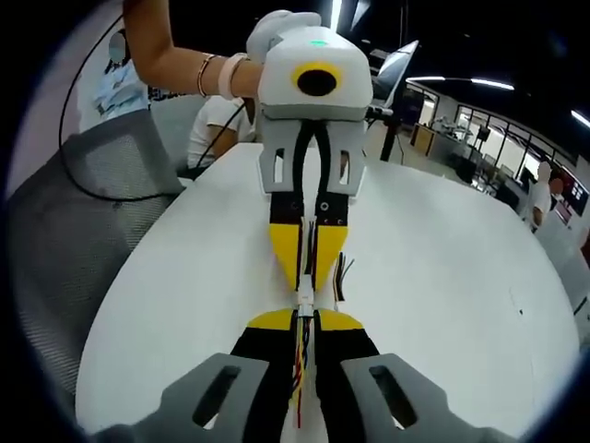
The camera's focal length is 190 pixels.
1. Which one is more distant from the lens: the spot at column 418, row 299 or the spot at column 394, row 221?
The spot at column 394, row 221, by depth.
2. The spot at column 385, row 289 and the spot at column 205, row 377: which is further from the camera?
Probably the spot at column 385, row 289.
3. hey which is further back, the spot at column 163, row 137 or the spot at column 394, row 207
the spot at column 163, row 137
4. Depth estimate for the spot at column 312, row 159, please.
0.458 meters.
